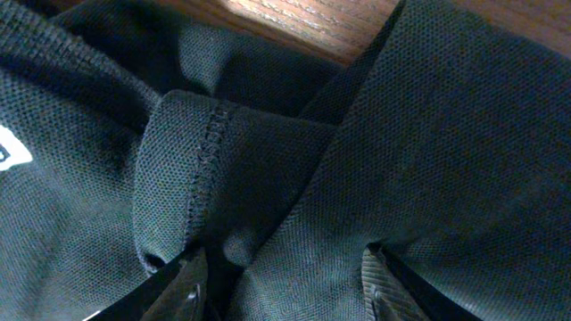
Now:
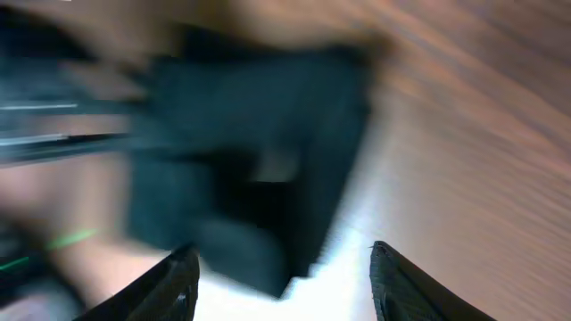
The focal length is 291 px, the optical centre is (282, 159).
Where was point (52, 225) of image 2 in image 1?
out of view
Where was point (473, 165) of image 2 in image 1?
out of view
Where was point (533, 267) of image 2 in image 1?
out of view
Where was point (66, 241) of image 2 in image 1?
out of view
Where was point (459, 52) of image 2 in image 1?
out of view
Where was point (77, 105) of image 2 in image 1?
moved
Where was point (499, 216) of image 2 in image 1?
out of view
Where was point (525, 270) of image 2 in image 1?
out of view
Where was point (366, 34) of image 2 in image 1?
out of view
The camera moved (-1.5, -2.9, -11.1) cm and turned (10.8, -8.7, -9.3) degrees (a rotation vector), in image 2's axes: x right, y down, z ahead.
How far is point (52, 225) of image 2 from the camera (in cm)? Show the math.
Same point in image 1: out of view, so can't triangulate
Depth by eye ≈ 37.2 cm
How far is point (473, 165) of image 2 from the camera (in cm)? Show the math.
Same point in image 1: out of view, so can't triangulate
Depth by eye ≈ 18.2 cm
